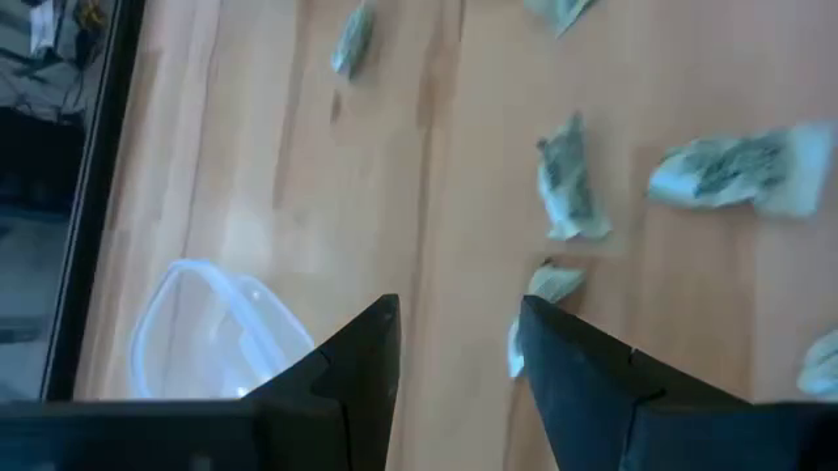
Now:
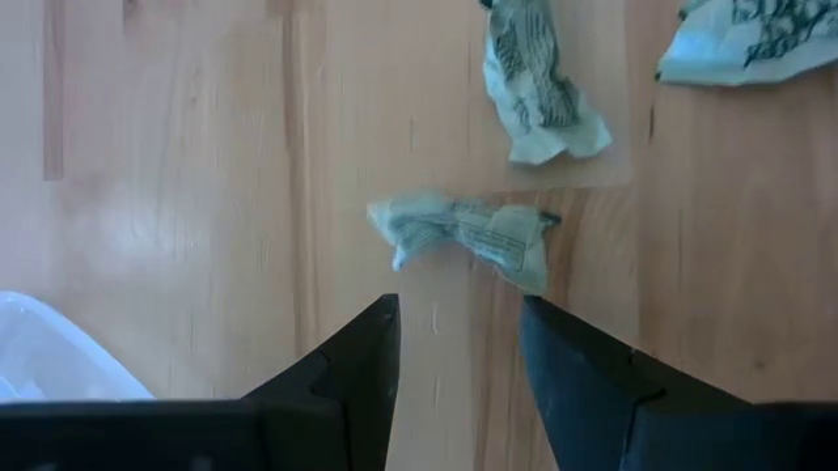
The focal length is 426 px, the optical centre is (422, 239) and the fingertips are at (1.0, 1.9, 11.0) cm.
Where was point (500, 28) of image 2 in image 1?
[548, 160]
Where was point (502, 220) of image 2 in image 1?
[538, 270]
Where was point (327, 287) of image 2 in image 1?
[432, 299]
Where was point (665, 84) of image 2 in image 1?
[652, 201]
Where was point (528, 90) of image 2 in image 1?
[563, 196]
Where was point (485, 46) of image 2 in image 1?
[538, 169]
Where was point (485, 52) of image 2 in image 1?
[538, 173]
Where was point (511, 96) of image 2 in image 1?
[553, 198]
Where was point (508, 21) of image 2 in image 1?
[554, 157]
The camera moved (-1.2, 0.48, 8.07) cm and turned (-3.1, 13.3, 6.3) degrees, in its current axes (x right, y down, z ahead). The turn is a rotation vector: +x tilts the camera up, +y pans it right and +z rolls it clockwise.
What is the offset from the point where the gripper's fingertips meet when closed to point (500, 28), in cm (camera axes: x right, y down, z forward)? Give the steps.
In image 1: (548, 160)
Lens distortion: small
Without the rotation = (548, 160) rotated by (3.1, -13.3, -6.3) degrees = (436, 132)
Parallax in y = 132 - 28 = 104 px
Pixels from centre = 132 - 239 = -107 px
Depth = (focal length × move down - pixels from centre × move ahead) / parallax = (426 × 0.48 - (-107) × 8.07) / 104 = (204.48 - (-863.49)) / 104 = 1067.97 / 104 = 10.3 cm
Right of the camera = (x - centre x) × depth / focal length = (500 - 422) × 10.3 / 426 = 1.9 cm
Down from the camera = (y - centre y) × depth / focal length = (28 - 239) × 10.3 / 426 = -5.1 cm
Offset = (right, down, depth) - fingertips = (1.9, -5.1, 10.3) - (1.0, 1.9, 11.0) = (0.9, -7.0, -0.7) cm
If I closed now, would that point be between the fingertips? no
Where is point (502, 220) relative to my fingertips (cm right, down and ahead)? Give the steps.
In image 1: (538, 270)
Lens distortion: small
Without the rotation = (538, 270) rotated by (3.1, -13.3, -6.3) degrees = (438, 239)
Parallax in x = 438 - 502 = -64 px
Pixels from centre = 438 - 422 = 16 px
Depth = (focal length × move right - pixels from centre × move ahead) / parallax = (426 × (-1.2) - 16 × 8.07) / (-64) = (-511.2 - 129.12) / (-64) = -640.32 / (-64) = 10.0 cm
Right of the camera = (x - centre x) × depth / focal length = (502 - 422) × 10.0 / 426 = 1.9 cm
Down from the camera = (y - centre y) × depth / focal length = (220 - 239) × 10.0 / 426 = -0.4 cm
Offset = (right, down, depth) - fingertips = (1.9, -0.4, 10.0) - (1.0, 1.9, 11.0) = (0.9, -2.3, -1.0) cm
If I closed now, would that point be between the fingertips? no
